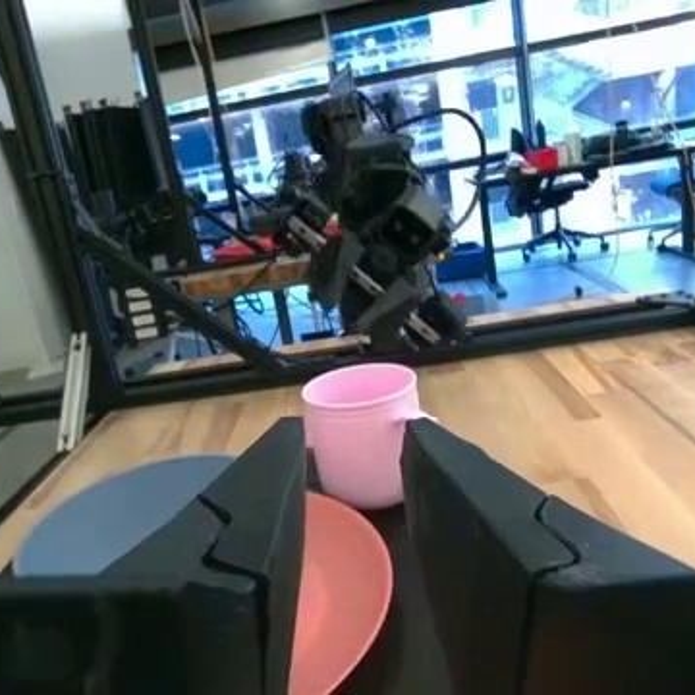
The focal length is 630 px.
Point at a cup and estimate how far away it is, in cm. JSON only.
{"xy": [363, 429], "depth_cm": 43.9}
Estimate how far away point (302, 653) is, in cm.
33.6
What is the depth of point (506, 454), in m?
0.518
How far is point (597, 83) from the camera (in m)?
4.273
